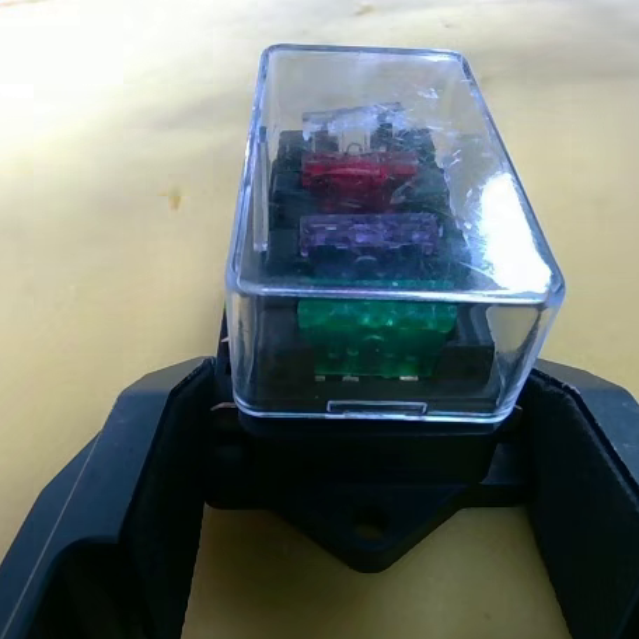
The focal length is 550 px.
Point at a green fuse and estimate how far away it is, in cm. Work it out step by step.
Position in the image: (379, 338)
Edge pixels: (304, 336), (446, 340)
Apparent size = √((446 - 304)² + (340 - 336)²) = 142 px
Actual size ≈ 1.8 cm
Depth = focal length × actual size / apparent size = 550 × 1.8 / 142 = 7.0 cm
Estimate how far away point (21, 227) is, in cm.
17.1
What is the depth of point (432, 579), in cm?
8.9
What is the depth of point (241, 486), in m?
0.083
